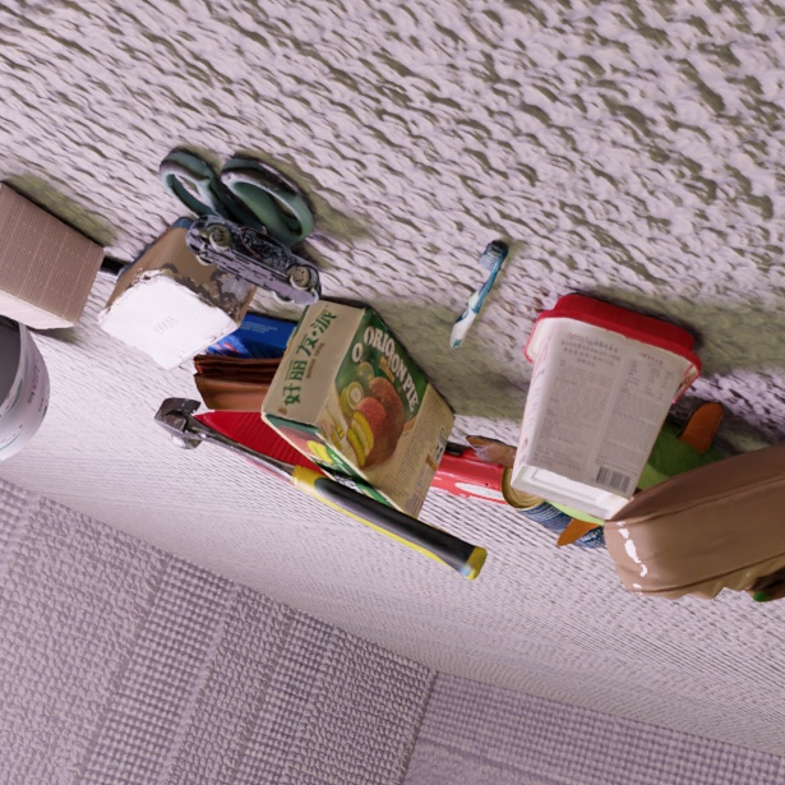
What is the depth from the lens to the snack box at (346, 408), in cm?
104.0
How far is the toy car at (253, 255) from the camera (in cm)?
83.9
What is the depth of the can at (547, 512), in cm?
113.1
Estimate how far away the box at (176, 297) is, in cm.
97.9
